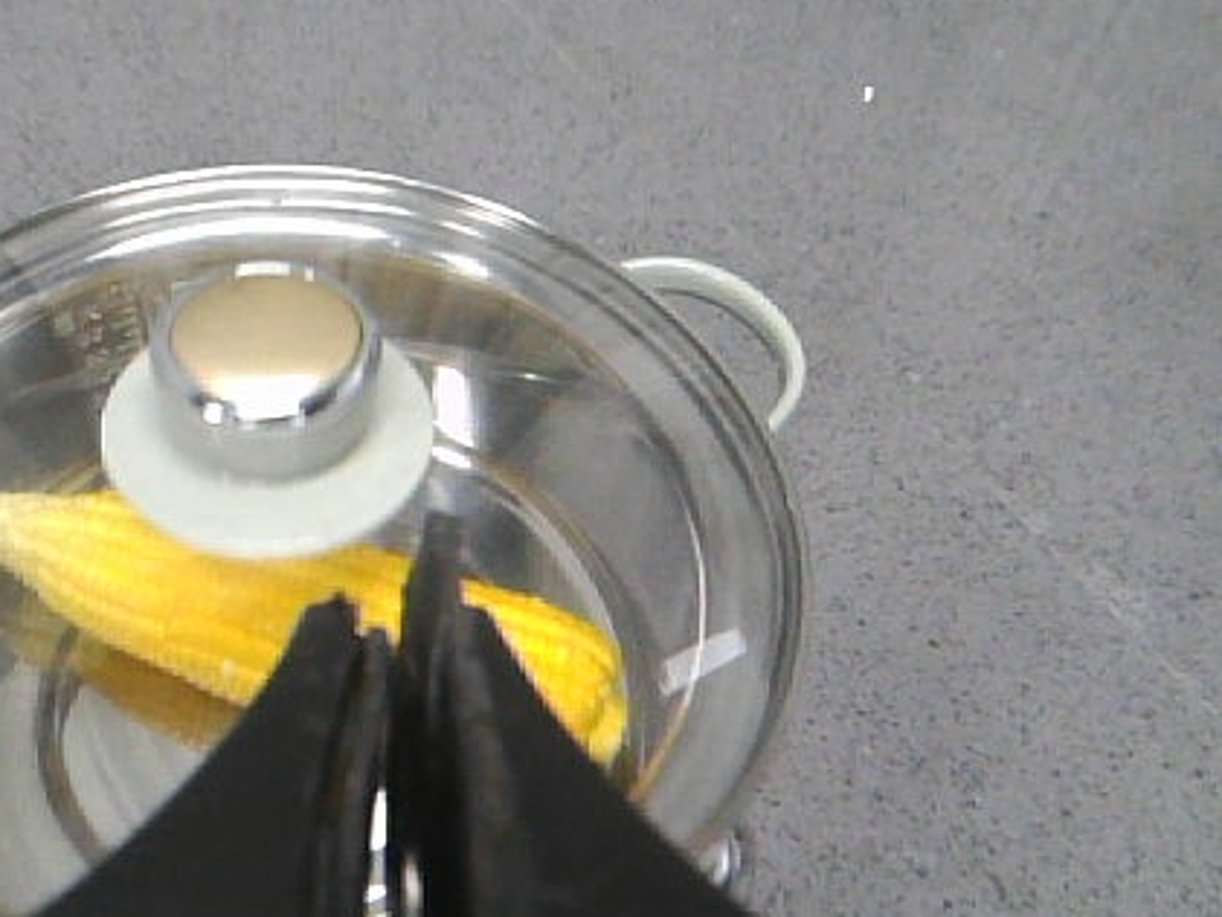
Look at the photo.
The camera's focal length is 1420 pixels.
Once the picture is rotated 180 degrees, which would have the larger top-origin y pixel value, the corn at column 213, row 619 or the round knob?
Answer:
the round knob
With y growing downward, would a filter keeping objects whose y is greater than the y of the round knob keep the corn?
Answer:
yes
